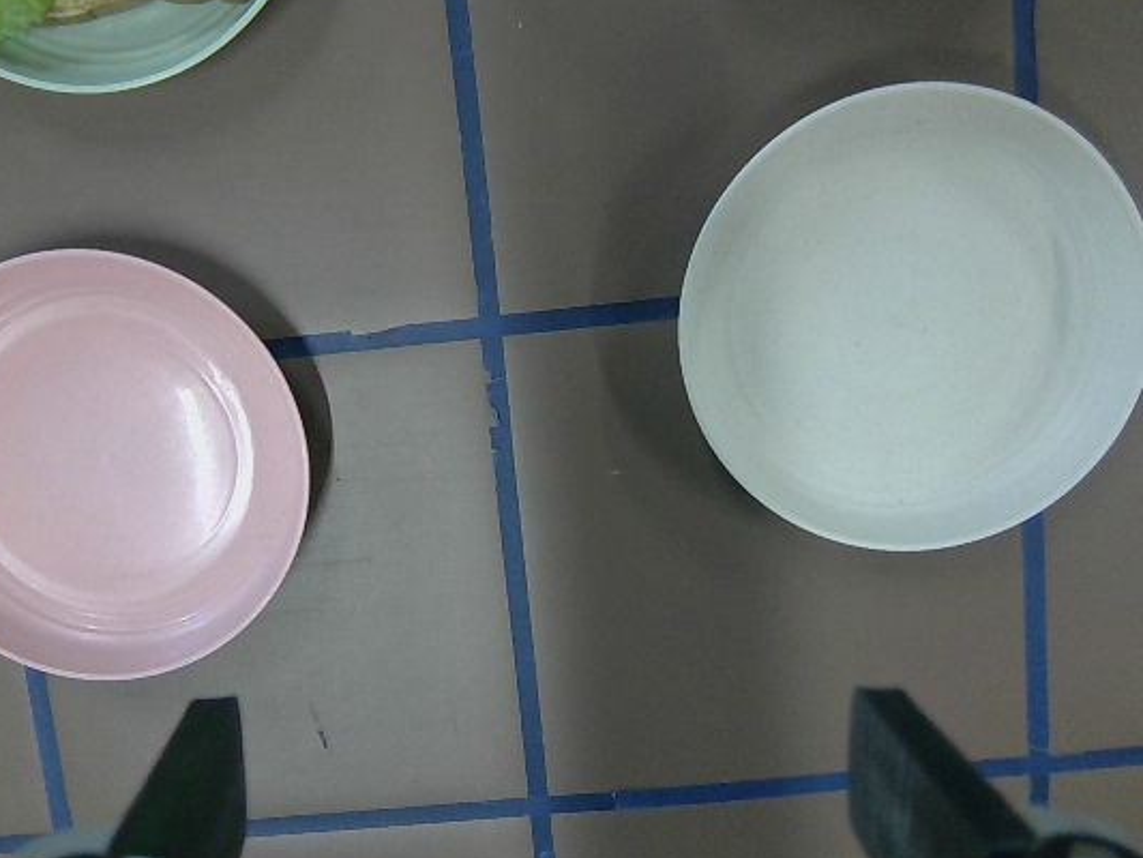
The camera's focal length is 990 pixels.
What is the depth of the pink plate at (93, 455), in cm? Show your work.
Real size ≈ 20.4 cm
Edges: (92, 252), (92, 676)
Apparent size = 676 − 252 = 424 px
Depth = focal length × real size ÷ apparent size = 990 × 20.4 ÷ 424 = 47.6 cm
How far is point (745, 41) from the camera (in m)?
0.436
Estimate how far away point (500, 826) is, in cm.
49.8
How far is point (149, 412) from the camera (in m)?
0.471
